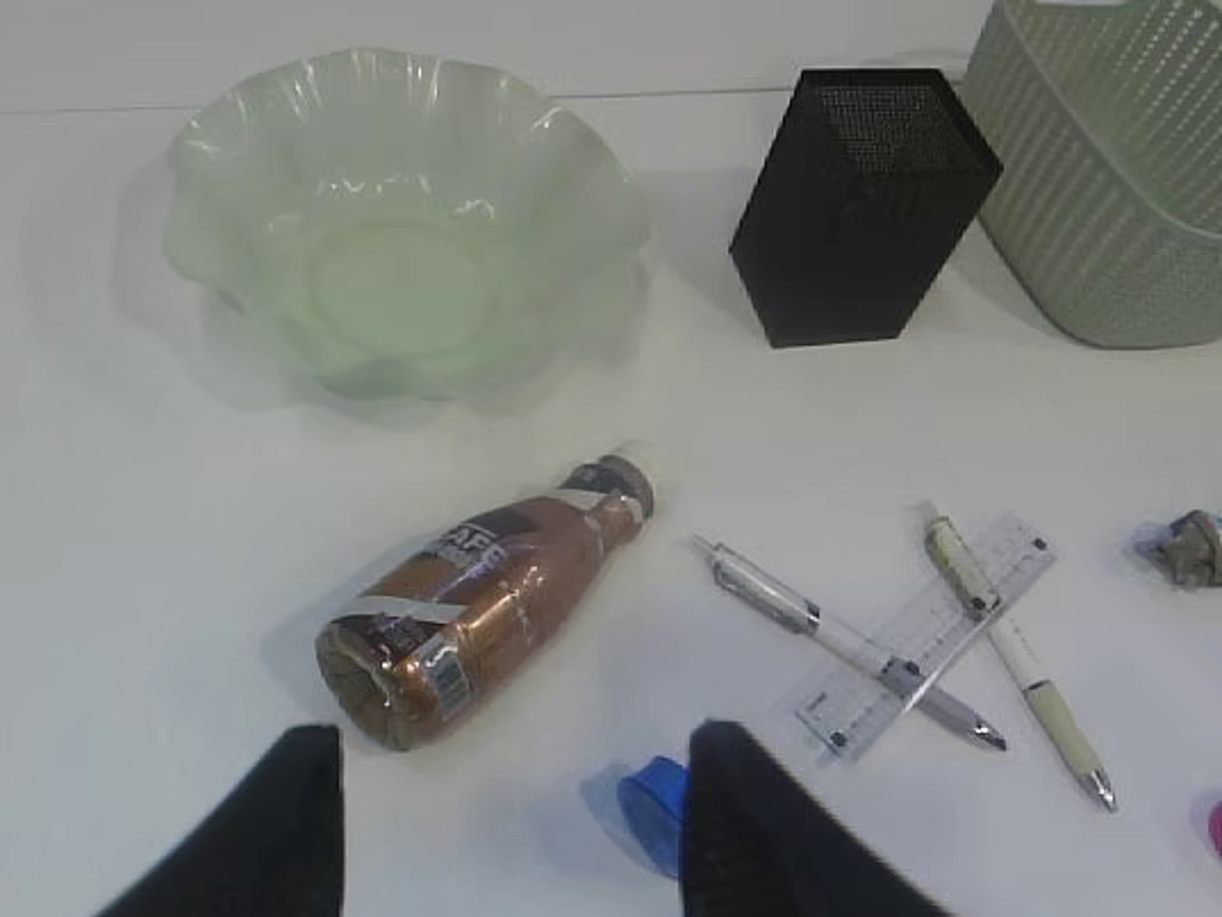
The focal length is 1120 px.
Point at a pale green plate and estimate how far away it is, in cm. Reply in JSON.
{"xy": [435, 226], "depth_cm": 57.3}
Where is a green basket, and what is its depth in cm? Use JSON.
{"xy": [1097, 101], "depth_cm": 69.4}
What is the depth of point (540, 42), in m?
0.677
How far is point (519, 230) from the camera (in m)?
0.568
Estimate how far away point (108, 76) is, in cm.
60.3
